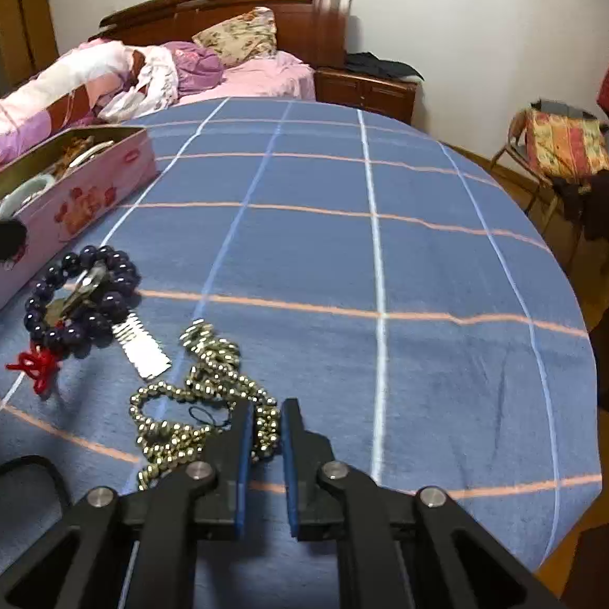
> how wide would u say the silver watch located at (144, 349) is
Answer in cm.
Approximately 1.7 cm.
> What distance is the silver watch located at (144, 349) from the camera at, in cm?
Approximately 15.0 cm.
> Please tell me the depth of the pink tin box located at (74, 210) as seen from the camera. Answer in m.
Approximately 0.202 m.
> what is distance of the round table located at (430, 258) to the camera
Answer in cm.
Approximately 17.5 cm.
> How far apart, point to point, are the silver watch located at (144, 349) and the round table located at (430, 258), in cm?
Approximately 17.1 cm.
